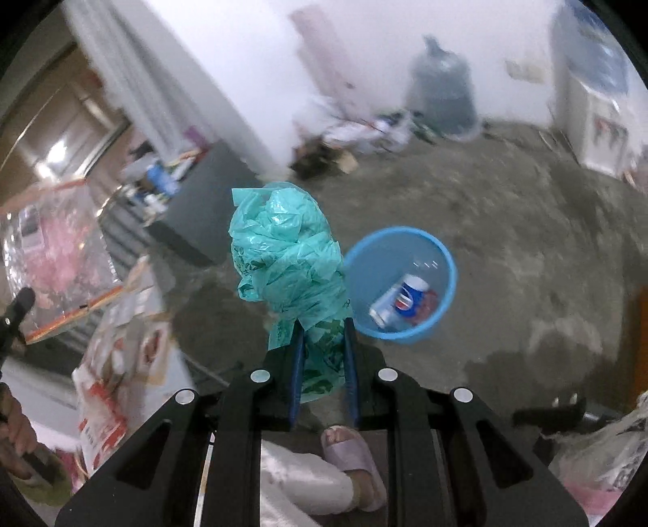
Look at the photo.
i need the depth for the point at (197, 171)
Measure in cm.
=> ~101.1 cm
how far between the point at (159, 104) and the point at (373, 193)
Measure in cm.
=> ~127.6 cm
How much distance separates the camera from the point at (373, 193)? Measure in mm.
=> ~956 mm
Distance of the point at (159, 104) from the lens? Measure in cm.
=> ~95.2 cm
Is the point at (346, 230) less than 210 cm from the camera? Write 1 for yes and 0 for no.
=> 1
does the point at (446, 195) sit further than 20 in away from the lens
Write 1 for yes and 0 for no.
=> 1
